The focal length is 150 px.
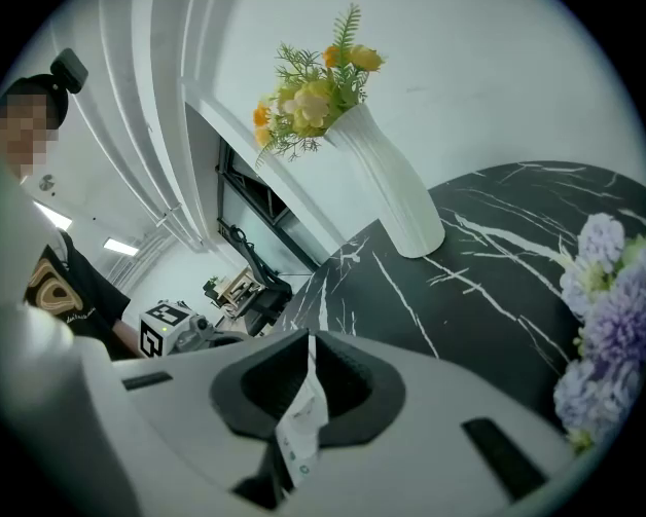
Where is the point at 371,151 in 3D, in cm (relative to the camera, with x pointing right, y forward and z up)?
(6.4, 17.4, 13.9)

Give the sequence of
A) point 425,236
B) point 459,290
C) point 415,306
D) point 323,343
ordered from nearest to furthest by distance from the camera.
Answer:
point 323,343, point 459,290, point 415,306, point 425,236

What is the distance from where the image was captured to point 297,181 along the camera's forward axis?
0.64 metres

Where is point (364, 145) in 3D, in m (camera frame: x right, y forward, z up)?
(0.055, 0.172, 0.146)

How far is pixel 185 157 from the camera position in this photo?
91.6 centimetres

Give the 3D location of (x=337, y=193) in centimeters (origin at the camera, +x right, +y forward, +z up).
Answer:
(5.9, 57.9, 25.3)

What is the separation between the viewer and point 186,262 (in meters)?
3.21

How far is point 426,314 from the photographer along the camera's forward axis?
0.17m

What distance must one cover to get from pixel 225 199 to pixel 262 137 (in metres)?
2.31

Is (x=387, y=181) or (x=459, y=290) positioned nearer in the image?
(x=459, y=290)

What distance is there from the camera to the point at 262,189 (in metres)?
1.53

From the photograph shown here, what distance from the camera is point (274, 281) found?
57.57 inches

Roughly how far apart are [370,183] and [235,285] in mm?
2597

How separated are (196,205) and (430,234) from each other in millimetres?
2724

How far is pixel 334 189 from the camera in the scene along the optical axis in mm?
572

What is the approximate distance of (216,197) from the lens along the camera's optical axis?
191.6 cm

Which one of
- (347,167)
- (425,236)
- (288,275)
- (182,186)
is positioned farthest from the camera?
(288,275)

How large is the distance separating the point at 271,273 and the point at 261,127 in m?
1.36

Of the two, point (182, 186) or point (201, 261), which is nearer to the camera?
point (182, 186)

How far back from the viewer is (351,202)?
0.58m

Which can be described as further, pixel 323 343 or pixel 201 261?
pixel 201 261

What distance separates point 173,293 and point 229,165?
3.88 metres

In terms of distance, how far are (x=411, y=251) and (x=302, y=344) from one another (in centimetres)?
22.5
